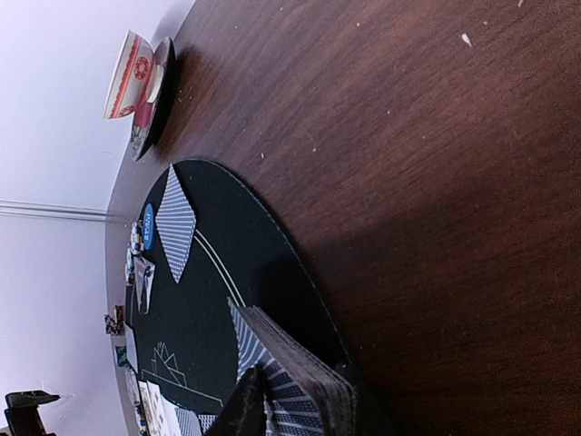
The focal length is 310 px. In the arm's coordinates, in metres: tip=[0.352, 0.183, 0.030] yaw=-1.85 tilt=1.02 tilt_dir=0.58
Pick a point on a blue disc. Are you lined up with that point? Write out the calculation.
Blue disc: pixel (148, 215)
Spot straight below the gripper: (299, 380)
Gap right in the picture ≈ -0.250 m
Gap up in the picture ≈ 0.092 m
Picture right, in the arm's axes = (cos(yaw), sin(yaw)) = (cos(-1.85), sin(-1.85)) = (-0.276, -0.961)
Picture up, in the arm's axes = (-sin(yaw), cos(yaw)) = (0.961, -0.276)
Move = gap right × picture right + gap up × picture up = -0.250 × (-0.276, -0.961) + 0.092 × (0.961, -0.276) = (0.157, 0.215) m
Target = tip + move = (0.352, 0.183) + (0.157, 0.215) = (0.509, 0.398) m
Length of the move = √(0.157² + 0.215²) = 0.266 m
Lined up (within 0.02 m)? 0.266 ≥ 0.02, so no
